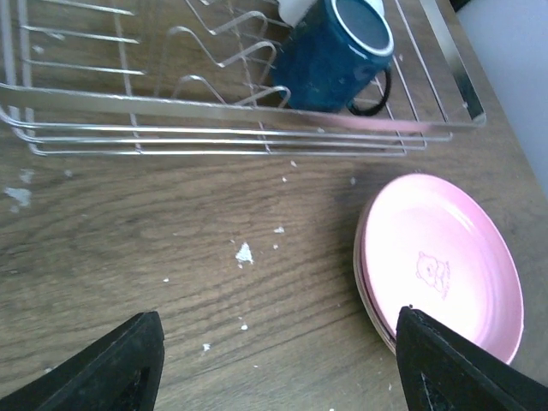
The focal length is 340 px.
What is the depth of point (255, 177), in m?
0.315
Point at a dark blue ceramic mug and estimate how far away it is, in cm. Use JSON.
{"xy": [339, 46], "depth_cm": 26.5}
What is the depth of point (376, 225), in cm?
31.3
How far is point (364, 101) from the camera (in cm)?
43.6
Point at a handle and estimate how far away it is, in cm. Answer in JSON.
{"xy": [381, 104], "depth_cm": 34.1}
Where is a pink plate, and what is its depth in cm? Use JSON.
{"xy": [437, 256], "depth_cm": 35.3}
